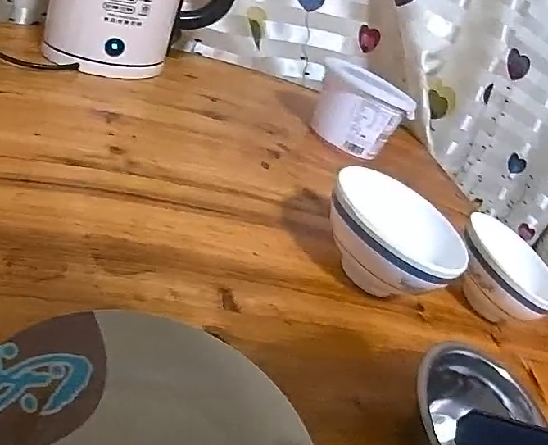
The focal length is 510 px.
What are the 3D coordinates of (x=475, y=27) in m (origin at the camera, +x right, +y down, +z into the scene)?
(0.358, -0.343, 0.769)

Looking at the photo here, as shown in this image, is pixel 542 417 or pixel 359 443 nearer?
pixel 359 443

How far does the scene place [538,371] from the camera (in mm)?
417

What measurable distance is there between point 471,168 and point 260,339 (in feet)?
2.96

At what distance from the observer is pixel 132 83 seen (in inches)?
20.67

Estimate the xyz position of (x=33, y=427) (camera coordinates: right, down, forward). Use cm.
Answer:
(-8.5, 7.2, 15.4)

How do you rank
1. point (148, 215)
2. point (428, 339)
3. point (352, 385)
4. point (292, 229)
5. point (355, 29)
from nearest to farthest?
point (352, 385), point (148, 215), point (428, 339), point (292, 229), point (355, 29)

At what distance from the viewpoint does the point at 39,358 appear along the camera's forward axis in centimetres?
17.4

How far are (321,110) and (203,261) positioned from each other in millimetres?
331

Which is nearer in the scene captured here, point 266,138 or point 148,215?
point 148,215

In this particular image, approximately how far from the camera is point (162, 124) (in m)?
0.46

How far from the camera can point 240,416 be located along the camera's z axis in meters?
0.20

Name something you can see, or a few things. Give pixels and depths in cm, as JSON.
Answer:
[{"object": "white lidded tub", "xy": [360, 105], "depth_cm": 55.2}]

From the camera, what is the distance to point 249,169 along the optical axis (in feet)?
1.47

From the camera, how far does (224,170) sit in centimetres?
42.7

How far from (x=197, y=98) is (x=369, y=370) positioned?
363 mm

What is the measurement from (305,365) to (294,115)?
41.5 cm

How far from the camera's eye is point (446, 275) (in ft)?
1.06
